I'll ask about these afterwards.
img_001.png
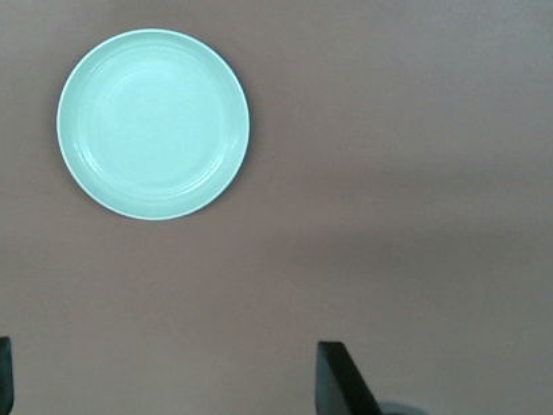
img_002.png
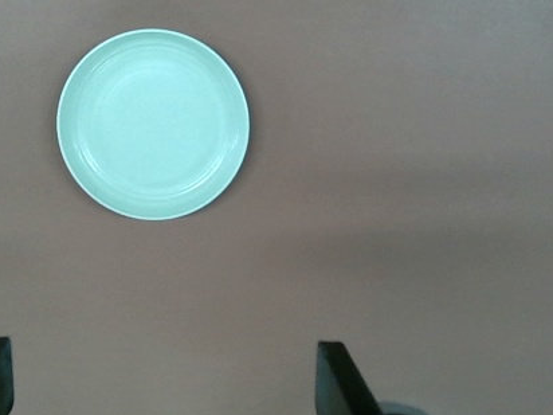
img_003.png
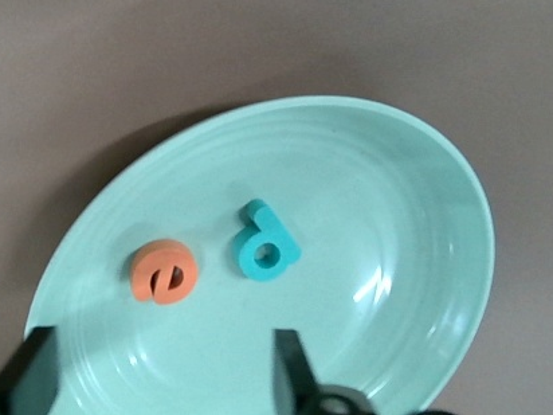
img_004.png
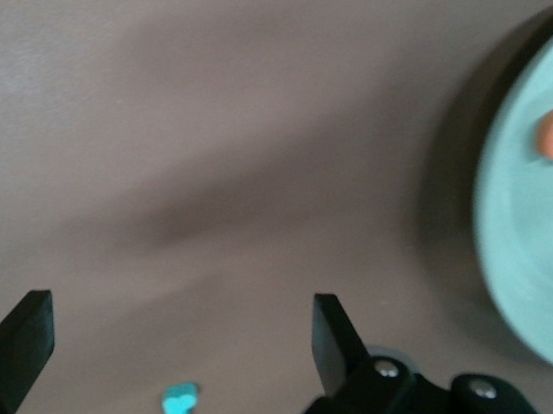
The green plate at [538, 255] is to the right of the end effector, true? Yep
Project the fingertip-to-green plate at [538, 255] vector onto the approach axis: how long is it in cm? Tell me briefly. Close to 4.6 cm.
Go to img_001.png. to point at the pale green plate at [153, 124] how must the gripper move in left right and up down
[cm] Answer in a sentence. The move is 3.9 cm to the left and 5.5 cm up.
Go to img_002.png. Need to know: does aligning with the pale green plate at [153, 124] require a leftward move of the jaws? Yep
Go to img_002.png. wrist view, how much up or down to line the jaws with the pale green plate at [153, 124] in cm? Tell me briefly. A correction of 5.5 cm up.
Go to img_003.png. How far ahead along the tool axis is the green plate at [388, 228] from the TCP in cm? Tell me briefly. 6.6 cm along the approach axis.
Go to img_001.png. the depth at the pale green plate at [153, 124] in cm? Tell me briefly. 55.9 cm.
